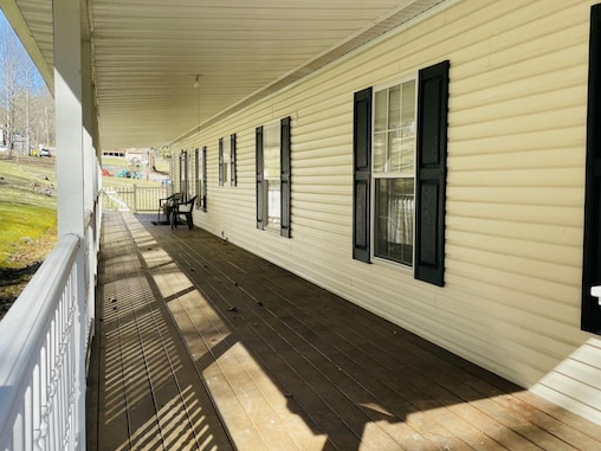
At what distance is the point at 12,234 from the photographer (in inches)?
259

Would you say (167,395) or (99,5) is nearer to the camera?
(167,395)

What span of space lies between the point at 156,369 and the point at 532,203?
2777mm

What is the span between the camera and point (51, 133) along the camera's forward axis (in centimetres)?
541

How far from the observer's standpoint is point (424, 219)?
4.34 meters

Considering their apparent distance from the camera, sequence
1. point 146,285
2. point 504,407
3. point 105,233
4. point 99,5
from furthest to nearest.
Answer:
point 105,233
point 146,285
point 99,5
point 504,407

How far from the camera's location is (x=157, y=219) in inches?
669

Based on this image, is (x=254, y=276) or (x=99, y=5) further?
(x=254, y=276)

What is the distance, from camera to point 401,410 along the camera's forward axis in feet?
9.99

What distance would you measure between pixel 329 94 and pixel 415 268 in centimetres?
269

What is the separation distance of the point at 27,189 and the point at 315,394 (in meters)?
5.21

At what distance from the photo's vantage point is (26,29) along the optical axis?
188 inches

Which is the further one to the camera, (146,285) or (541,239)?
(146,285)

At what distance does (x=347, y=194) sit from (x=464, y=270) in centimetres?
213

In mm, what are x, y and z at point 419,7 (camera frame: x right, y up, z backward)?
(966, 1767, -4198)

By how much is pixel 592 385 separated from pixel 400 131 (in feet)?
8.71

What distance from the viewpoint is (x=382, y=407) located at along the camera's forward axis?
10.1 ft

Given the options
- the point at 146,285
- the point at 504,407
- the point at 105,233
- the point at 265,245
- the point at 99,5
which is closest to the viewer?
the point at 504,407

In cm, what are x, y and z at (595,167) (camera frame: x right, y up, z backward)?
(160, 31, -279)

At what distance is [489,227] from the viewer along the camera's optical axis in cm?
366

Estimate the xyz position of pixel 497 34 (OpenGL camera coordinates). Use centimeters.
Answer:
(136, 131, -355)

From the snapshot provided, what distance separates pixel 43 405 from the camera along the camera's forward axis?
1.31 meters

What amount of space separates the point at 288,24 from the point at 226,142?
6.89 meters
